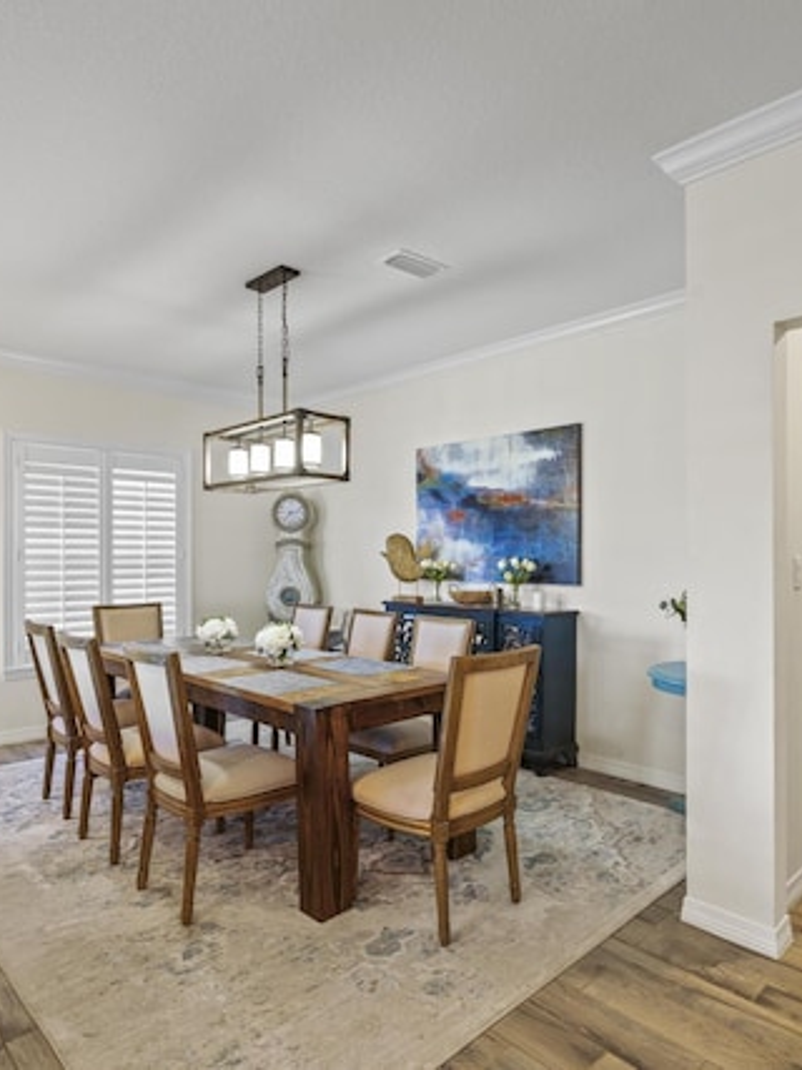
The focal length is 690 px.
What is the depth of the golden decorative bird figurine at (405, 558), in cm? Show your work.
Endpoints: (392, 533), (412, 583)
Actual span ≈ 38.2 cm
Span in the image = √((412 − 392)² + (583 − 533)²) = 54 px
Depth = focal length × actual span / span in the image = 690 × 38.2 / 54 = 488.1 cm
